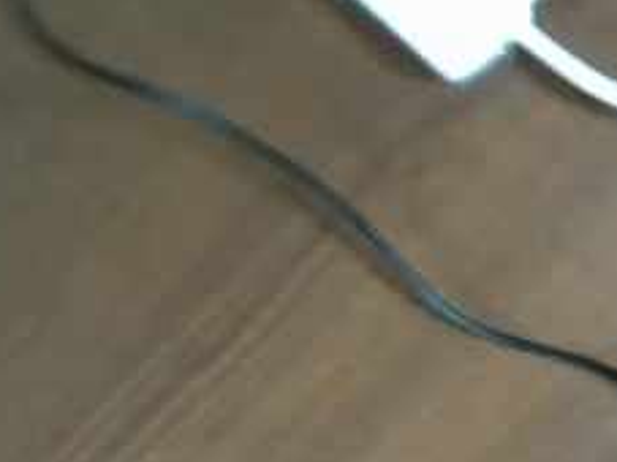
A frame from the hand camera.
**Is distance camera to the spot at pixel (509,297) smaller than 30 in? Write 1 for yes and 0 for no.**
1

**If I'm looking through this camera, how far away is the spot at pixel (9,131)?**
~15.6 in

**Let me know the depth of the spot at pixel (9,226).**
~15.6 in

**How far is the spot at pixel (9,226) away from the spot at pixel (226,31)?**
~5.1 in

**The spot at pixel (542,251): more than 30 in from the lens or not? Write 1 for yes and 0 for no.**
0

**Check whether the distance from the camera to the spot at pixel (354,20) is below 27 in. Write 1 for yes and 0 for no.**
1

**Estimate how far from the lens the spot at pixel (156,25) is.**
~15.1 in

